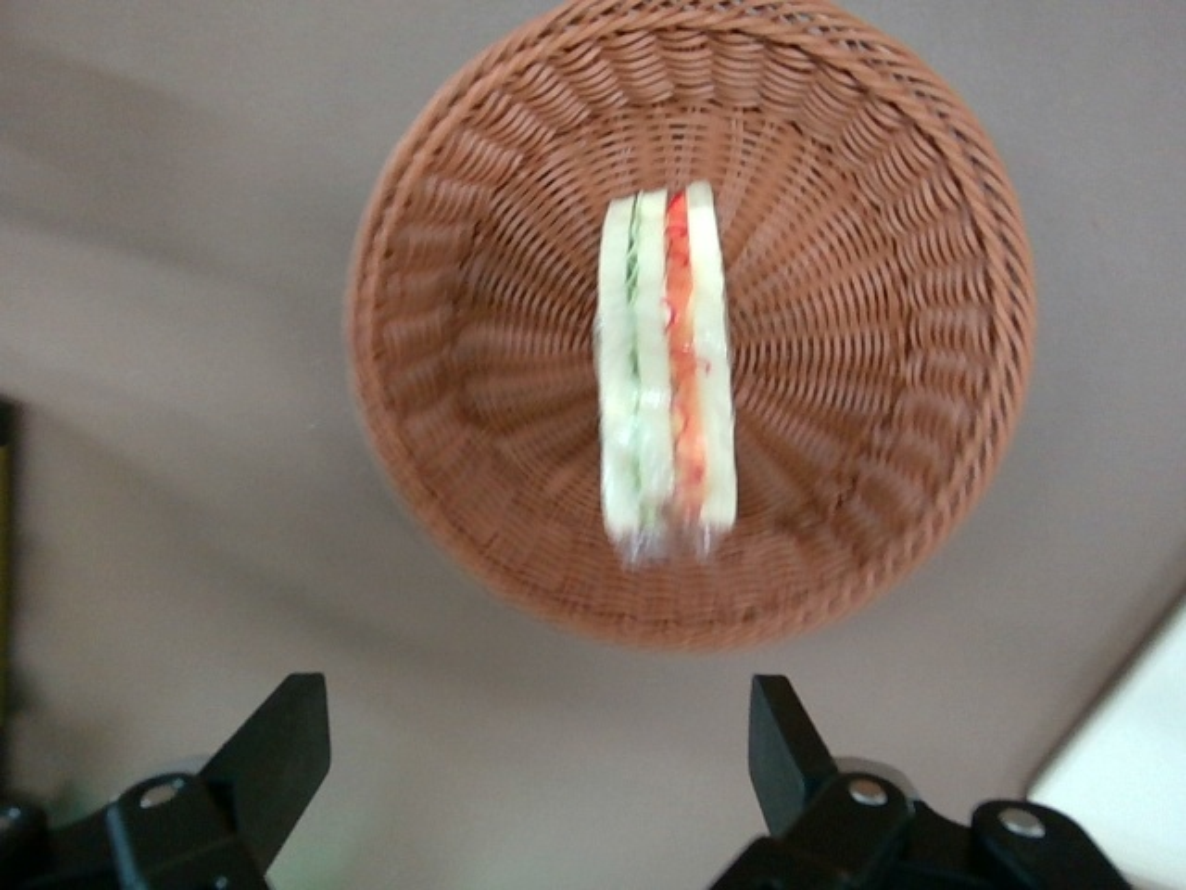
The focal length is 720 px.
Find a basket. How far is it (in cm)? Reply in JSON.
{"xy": [445, 223], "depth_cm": 33.0}
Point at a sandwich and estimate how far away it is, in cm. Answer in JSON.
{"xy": [664, 371], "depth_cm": 27.3}
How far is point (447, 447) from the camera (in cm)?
36.9
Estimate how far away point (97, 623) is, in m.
0.473
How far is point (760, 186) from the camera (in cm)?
32.2
